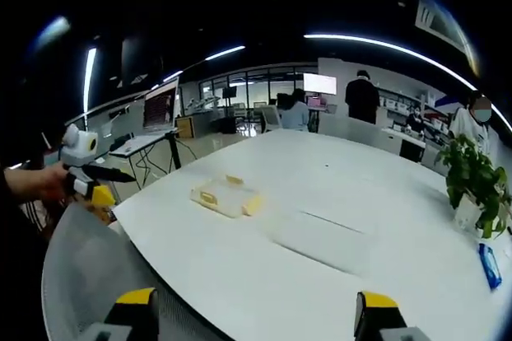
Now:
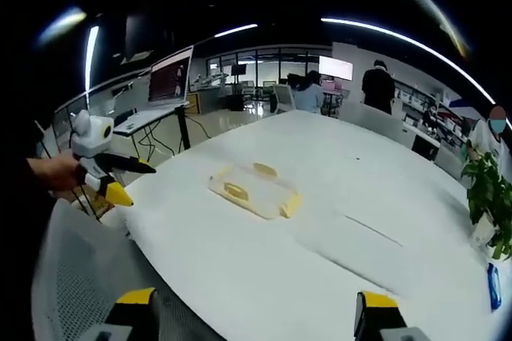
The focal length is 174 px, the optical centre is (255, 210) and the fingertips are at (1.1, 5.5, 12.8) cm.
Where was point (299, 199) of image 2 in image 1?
[261, 201]
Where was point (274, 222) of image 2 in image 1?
[238, 220]
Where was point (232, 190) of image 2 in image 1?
[206, 197]
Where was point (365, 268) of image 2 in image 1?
[324, 254]
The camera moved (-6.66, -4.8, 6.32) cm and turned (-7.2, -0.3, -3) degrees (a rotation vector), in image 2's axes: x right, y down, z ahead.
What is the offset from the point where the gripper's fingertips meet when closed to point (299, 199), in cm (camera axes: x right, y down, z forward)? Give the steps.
Same point in image 1: (261, 201)
Lens distortion: small
Without the rotation = (261, 201) rotated by (7.2, 0.3, 3) degrees = (263, 179)
Disparity in x = 263 - 299 = -36 px
Pixels from centre = 263 - 255 = 8 px
Depth = (focal length * move right - pixels from centre * move ahead) / disparity = (174 * (-6.66) - 8 * 6.32) / (-36) = (-1158.84 - 50.56) / (-36) = -1209.4 / (-36) = 33.6 cm
Right of the camera: about 8.8 cm
Down from the camera: about -2.1 cm
From the fingertips = (right, down, depth) - fingertips = (8.8, -2.1, 33.6) - (1.1, 5.5, 12.8) = (7.7, -7.6, 20.8) cm
Would the fingertips close on that exact spot? no
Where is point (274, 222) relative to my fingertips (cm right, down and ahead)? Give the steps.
Same point in image 1: (238, 220)
Lens distortion: small
Without the rotation = (238, 220) rotated by (7.2, 0.3, 3) degrees = (239, 197)
Disparity in x = 239 - 274 = -35 px
Pixels from centre = 239 - 255 = -16 px
Depth = (focal length * move right - pixels from centre * move ahead) / disparity = (174 * (-6.66) - (-16) * 6.32) / (-35) = (-1158.84 - (-101.12)) / (-35) = -1057.72 / (-35) = 30.2 cm
Right of the camera = (x - centre x) * depth / focal length = (274 - 255) * 30.2 / 174 = 3.3 cm
Down from the camera = (y - centre y) * depth / focal length = (222 - 210) * 30.2 / 174 = 2.1 cm
From the fingertips = (right, down, depth) - fingertips = (3.3, 2.1, 30.2) - (1.1, 5.5, 12.8) = (2.2, -3.4, 17.4) cm
Would the fingertips close on that exact spot? no
